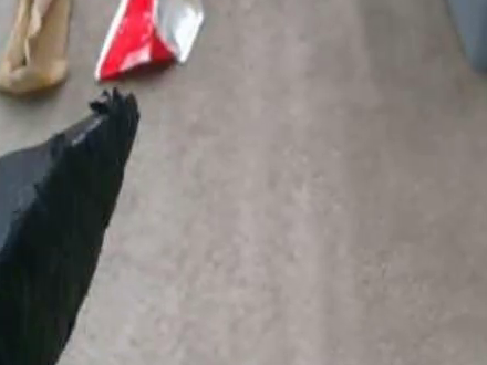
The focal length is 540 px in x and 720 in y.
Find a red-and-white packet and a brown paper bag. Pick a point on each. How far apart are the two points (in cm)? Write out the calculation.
Red-and-white packet: pixel (156, 23), depth ~ 60.8 cm
Brown paper bag: pixel (34, 56), depth ~ 56.0 cm
Difference across the image ~ 11.9 cm
Depth difference = 60.8 - 56.0 = 4.8 cm
Distance = sqrt(difference across the image**2 + depth difference**2) = sqrt(11.9**2 + 4.8**2) = 12.8 cm
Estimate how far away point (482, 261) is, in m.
0.499
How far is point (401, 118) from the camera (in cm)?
59.5
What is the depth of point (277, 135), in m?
0.574
